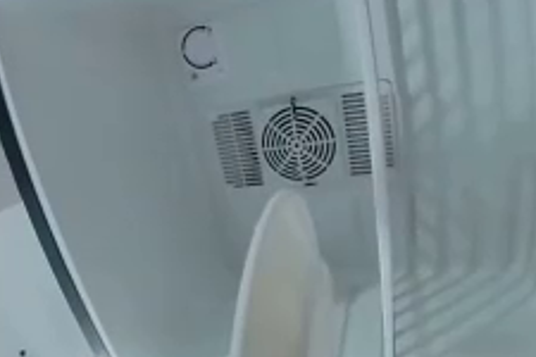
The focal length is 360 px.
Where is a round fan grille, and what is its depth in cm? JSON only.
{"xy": [296, 136], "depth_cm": 36.3}
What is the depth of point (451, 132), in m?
0.325
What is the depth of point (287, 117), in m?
0.360
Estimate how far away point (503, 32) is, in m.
0.265
